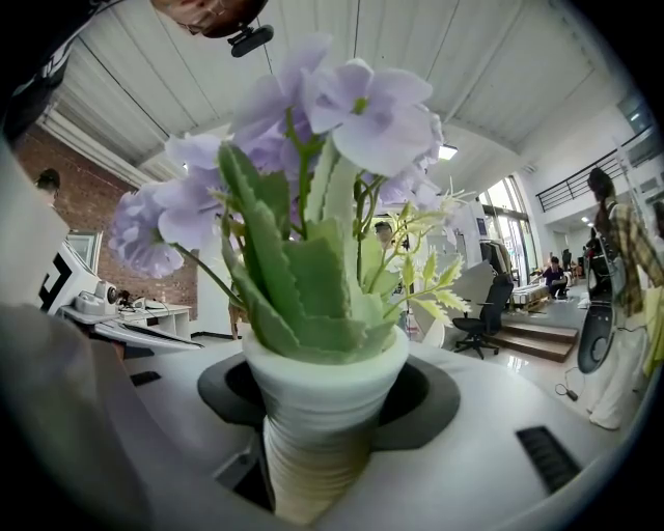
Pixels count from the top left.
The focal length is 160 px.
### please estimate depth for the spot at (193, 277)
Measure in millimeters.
About 2724 mm.

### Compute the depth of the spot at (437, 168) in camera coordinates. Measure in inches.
About 84.7 in.

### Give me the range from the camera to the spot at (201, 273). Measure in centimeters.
About 285.8 cm.

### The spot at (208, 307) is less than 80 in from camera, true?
No.

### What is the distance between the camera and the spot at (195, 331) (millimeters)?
About 2542 mm.

